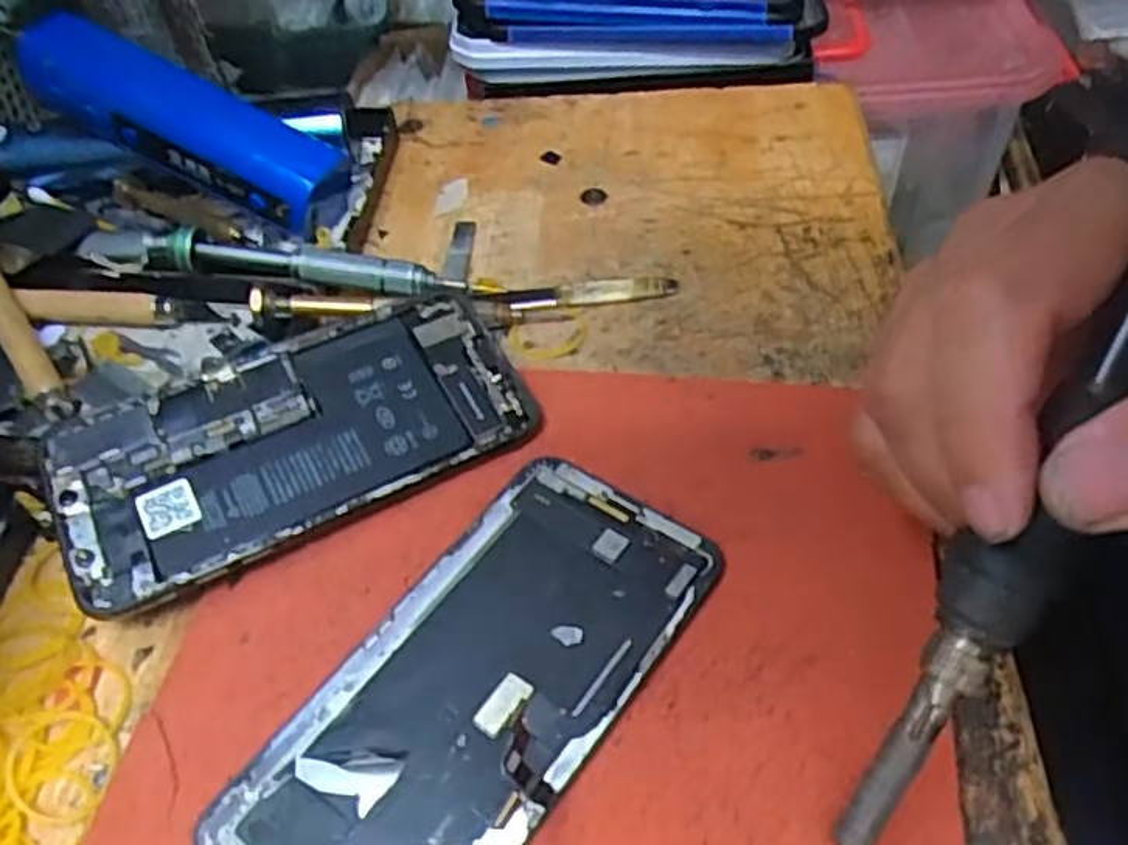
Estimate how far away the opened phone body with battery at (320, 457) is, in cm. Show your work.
Edge pixels: (57, 540), (515, 368)
Actual size ~ 15.2 cm
Size in pixels = sqrt((515 - 57)**2 + (540 - 368)**2) = 489 px
Focal length ~ 880 px
Depth = focal length * actual size / size in pixels = 880 * 15.2 / 489 = 27.4 cm
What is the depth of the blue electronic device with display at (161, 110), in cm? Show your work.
Edge pixels: (16, 39), (346, 205)
Actual size ~ 14.6 cm
Size in pixels = sqrt((346 - 16)**2 + (205 - 39)**2) = 369 px
Depth = focal length * actual size / size in pixels = 880 * 14.6 / 369 = 34.8 cm
